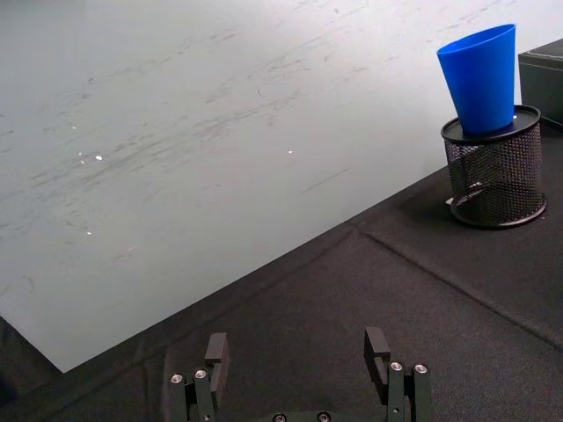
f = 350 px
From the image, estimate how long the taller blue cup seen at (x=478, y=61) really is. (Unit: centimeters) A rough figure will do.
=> About 9 centimeters
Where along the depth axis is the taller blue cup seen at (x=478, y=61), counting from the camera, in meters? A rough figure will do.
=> About 0.29 meters
